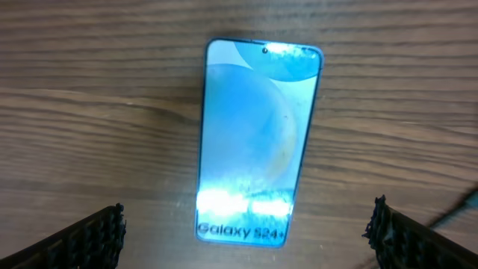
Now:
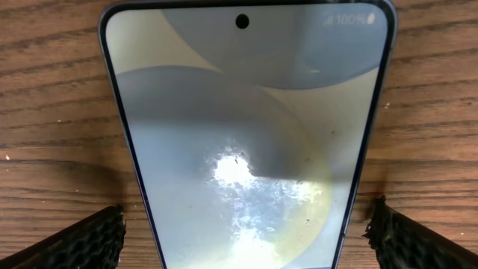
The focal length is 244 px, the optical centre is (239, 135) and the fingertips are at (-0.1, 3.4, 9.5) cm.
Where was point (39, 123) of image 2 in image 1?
[154, 86]
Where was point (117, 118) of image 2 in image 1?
[196, 89]
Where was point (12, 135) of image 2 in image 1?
[138, 91]
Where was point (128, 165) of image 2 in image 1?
[193, 115]
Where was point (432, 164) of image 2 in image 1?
[346, 131]
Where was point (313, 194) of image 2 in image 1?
[287, 136]
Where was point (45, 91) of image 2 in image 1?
[164, 70]
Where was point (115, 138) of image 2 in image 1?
[191, 99]
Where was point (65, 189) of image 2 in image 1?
[152, 126]
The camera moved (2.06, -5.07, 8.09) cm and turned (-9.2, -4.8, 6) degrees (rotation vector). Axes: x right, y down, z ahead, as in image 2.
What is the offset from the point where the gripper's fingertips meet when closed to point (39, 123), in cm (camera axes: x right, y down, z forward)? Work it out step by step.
Same point in image 1: (154, 86)
Lens distortion: small
Corrected for the turn = (154, 86) rotated by (9.2, 4.8, -6) degrees = (166, 54)
Parallax in x = 166 - 39 = 127 px
Pixels from centre = 166 - 239 = -73 px
Depth = (focal length · move right - pixels from centre · move ahead) / parallax = (244 · 2.06 - (-73) · 8.09) / 127 = (502.64 - (-590.57)) / 127 = 1093.21 / 127 = 8.6 cm
Right of the camera ≈ -7.2 cm
Down from the camera ≈ -0.4 cm
Offset = (right, down, depth) - fingertips = (-7.2, -0.4, 8.6) - (-0.1, 3.4, 9.5) = (-7.1, -3.8, -0.9) cm
Between the fingers? no
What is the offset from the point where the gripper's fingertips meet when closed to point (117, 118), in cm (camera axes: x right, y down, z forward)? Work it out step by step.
Same point in image 1: (196, 89)
Lens distortion: small
Corrected for the turn = (196, 89) rotated by (9.2, 4.8, -6) degrees = (209, 52)
Parallax in x = 209 - 117 = 92 px
Pixels from centre = 209 - 239 = -30 px
Depth = (focal length · move right - pixels from centre · move ahead) / parallax = (244 · 2.06 - (-30) · 8.09) / 92 = (502.64 - (-242.7)) / 92 = 745.34 / 92 = 8.1 cm
Right of the camera = (x - centre x) · depth / focal length = (117 - 239) · 8.1 / 244 = -4.0 cm
Down from the camera = (y - centre y) · depth / focal length = (118 - 135) · 8.1 / 244 = -0.6 cm
Offset = (right, down, depth) - fingertips = (-4.0, -0.6, 8.1) - (-0.1, 3.4, 9.5) = (-3.9, -4.0, -1.4) cm
Between the fingers? no
